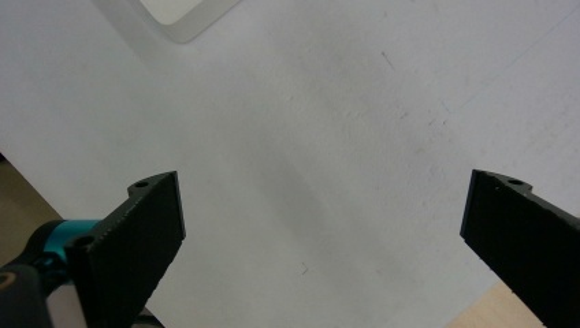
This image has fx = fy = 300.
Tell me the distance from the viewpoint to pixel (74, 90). Around 0.191 m.
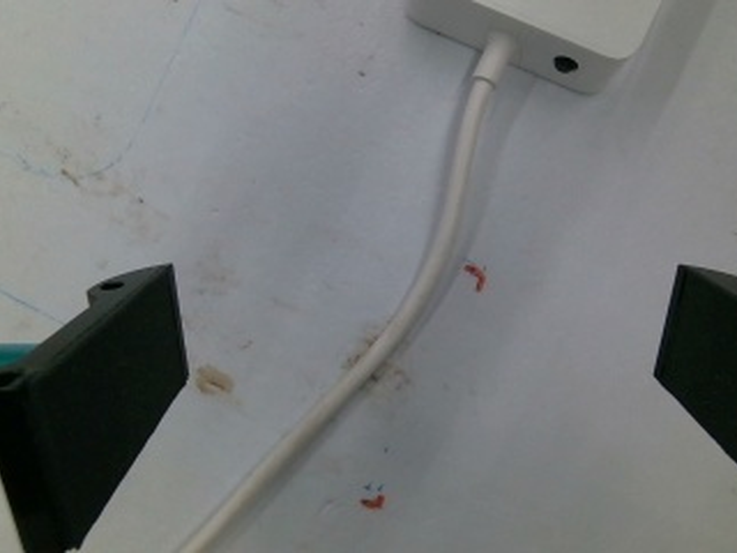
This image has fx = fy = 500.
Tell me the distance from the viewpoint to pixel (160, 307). Around 0.091 m.
